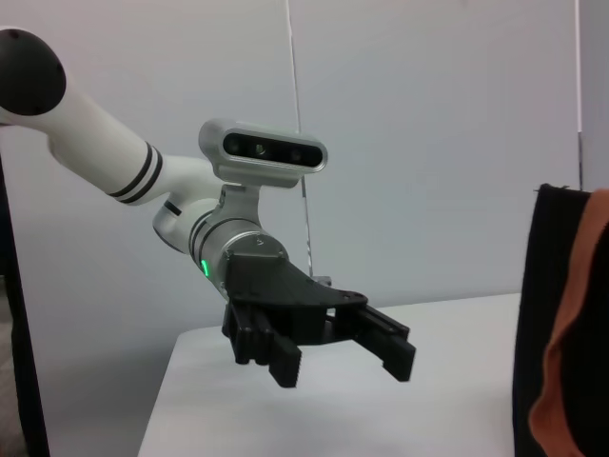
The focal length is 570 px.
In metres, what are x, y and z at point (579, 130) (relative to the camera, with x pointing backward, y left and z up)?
(-0.857, -0.394, 0.146)

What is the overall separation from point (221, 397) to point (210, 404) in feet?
0.051

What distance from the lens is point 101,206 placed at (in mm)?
784

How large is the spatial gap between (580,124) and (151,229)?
2.089 feet

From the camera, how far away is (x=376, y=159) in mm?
822

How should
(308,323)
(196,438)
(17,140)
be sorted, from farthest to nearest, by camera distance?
(17,140), (196,438), (308,323)

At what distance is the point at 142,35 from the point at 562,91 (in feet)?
1.946

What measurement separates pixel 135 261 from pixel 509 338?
0.502 metres

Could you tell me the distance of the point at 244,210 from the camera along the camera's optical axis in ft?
1.664

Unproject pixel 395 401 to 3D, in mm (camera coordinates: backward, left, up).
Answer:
(-574, -84, -170)

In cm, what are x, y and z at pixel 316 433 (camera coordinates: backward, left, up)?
(-53.2, -0.5, -18.7)

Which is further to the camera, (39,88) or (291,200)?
(291,200)

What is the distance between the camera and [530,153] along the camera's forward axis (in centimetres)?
85.2

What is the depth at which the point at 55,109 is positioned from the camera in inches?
18.05

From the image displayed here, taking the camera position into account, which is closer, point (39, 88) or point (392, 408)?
point (39, 88)

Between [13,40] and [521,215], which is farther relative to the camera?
[521,215]

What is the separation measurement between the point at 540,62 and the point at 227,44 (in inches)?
17.41

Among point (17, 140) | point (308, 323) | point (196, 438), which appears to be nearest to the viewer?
point (308, 323)

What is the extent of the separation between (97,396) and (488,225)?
618mm

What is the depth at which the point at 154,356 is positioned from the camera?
82.5cm

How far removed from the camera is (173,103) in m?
0.772

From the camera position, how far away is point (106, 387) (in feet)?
2.700

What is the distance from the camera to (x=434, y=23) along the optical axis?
2.635 ft
